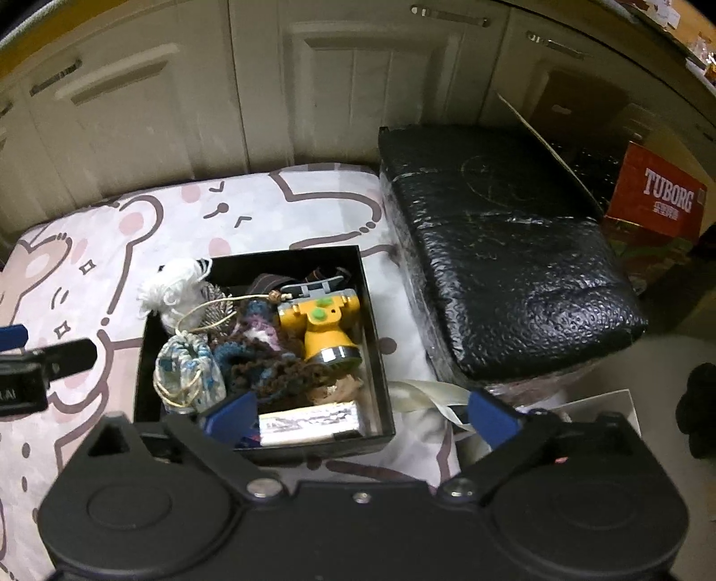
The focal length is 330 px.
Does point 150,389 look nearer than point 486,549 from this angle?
No

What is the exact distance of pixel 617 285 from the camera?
0.268 metres

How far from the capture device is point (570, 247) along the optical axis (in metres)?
0.287

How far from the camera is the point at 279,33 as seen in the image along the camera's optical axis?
26.2 cm

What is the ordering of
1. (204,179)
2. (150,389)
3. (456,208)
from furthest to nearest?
1. (204,179)
2. (456,208)
3. (150,389)

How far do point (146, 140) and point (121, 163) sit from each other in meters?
0.059

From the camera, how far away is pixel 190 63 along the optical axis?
0.264 meters

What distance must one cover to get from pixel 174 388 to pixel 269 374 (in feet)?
0.231

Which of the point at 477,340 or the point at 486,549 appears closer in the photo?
the point at 486,549

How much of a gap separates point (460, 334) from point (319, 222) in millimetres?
226

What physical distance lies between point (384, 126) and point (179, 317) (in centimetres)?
34.5

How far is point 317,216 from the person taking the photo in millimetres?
388

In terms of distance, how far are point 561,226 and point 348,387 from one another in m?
0.268

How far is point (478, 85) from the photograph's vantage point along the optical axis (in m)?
0.348

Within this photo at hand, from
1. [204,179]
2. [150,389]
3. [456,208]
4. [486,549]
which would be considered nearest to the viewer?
[486,549]

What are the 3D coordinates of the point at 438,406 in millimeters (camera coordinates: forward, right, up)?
(255, 57, -79)

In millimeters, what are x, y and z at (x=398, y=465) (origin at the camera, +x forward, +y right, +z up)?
(243, 25, -124)

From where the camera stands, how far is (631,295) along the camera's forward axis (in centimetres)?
26.4

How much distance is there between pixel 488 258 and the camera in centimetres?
27.3

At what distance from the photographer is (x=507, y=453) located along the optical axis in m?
0.065

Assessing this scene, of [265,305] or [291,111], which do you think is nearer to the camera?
[265,305]

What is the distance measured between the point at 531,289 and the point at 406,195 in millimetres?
149

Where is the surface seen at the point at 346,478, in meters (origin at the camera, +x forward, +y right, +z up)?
(0.233, -0.016, -0.131)
